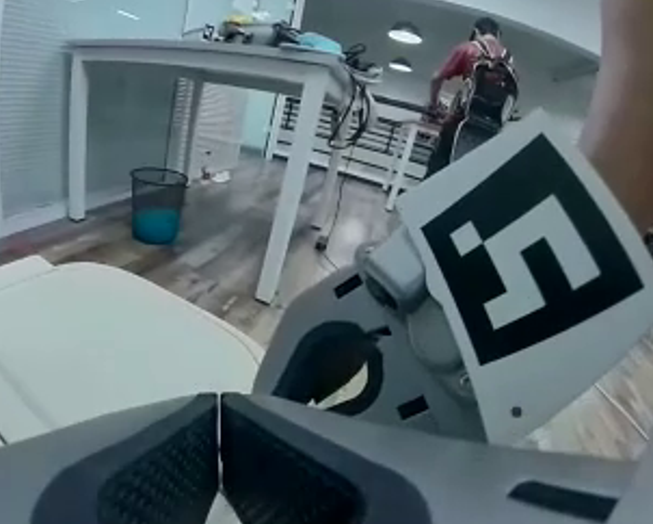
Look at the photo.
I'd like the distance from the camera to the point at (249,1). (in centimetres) Roughly 200.8 centimetres.
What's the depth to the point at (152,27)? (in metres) I'd say 1.200 metres.
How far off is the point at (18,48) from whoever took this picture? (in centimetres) Estimated at 62.6 centimetres.
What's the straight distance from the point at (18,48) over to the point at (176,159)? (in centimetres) 122.9 centimetres or so.
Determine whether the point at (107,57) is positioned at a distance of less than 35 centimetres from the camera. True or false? False.
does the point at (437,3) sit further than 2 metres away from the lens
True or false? True.
